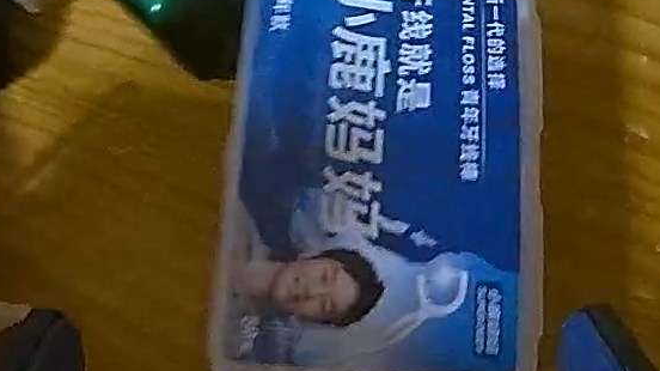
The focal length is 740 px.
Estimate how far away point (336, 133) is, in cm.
13.8
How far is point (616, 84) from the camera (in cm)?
16.5
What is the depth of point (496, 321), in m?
0.122
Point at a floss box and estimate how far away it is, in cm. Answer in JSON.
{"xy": [384, 182], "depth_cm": 13.3}
